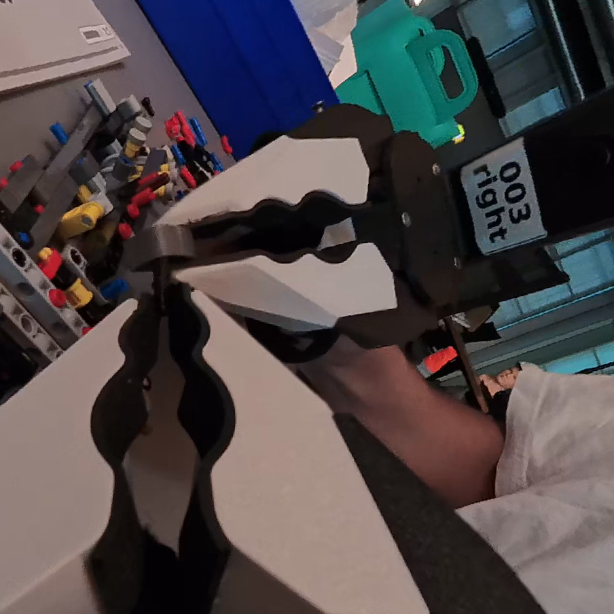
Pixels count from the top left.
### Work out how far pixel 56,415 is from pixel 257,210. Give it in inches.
~3.9 in.

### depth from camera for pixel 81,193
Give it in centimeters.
~23.2 cm.

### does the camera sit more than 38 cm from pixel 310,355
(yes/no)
No.

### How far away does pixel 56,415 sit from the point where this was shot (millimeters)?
~85 mm.

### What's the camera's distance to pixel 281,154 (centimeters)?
~18.1 cm.

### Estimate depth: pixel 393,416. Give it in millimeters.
~384 mm.

